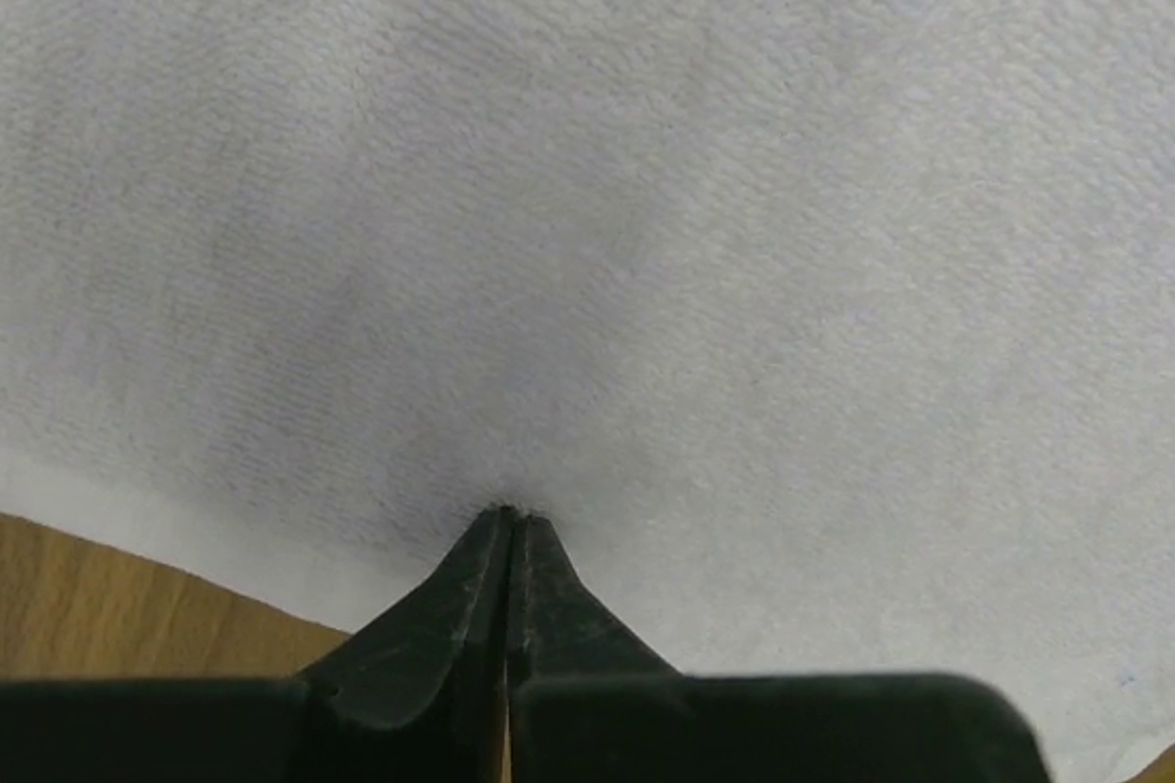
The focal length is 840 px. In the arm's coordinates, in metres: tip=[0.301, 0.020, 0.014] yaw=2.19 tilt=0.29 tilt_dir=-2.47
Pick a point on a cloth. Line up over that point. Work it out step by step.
Cloth: pixel (775, 250)
Where the gripper would land: (514, 523)
Gap right in the picture ≈ 0.039 m
Gap up in the picture ≈ 0.052 m
Picture right, in the arm's axes = (cos(yaw), sin(yaw)) = (cos(2.19), sin(2.19)) = (-0.580, 0.814)
Picture up, in the arm's axes = (-sin(yaw), cos(yaw)) = (-0.814, -0.580)
Move = gap right × picture right + gap up × picture up = 0.039 × (-0.580, 0.814) + 0.052 × (-0.814, -0.580) = (-0.065, 0.002) m
Goal = tip + move = (0.301, 0.020) + (-0.065, 0.002) = (0.236, 0.022) m
Distance to move = √((-0.065)² + 0.002²) = 0.065 m
Lined up before the move (within 0.02 m)? 0.065 ≥ 0.02, so no
